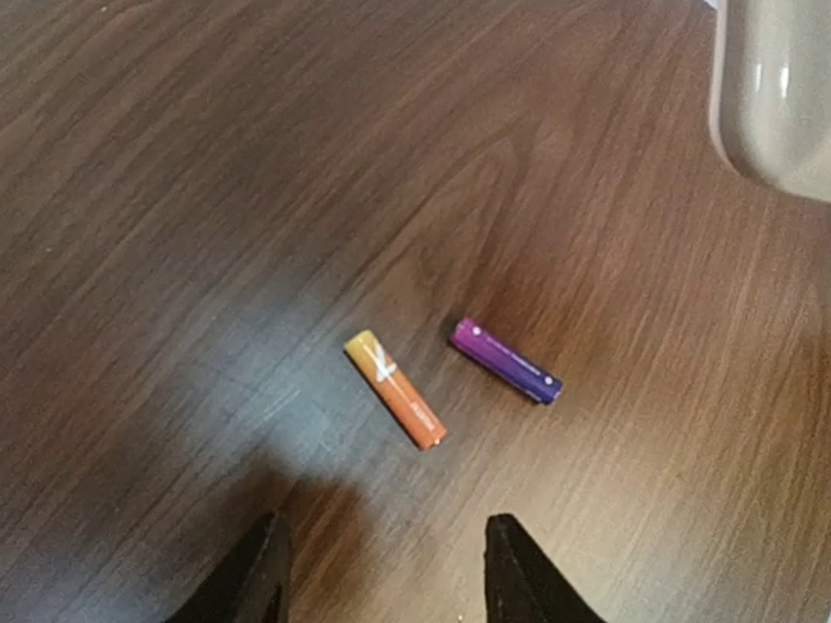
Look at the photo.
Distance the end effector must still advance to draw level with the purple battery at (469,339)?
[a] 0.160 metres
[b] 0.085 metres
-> b
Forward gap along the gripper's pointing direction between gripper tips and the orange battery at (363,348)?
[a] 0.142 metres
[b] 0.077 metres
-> b
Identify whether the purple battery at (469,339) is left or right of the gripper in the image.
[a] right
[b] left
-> a
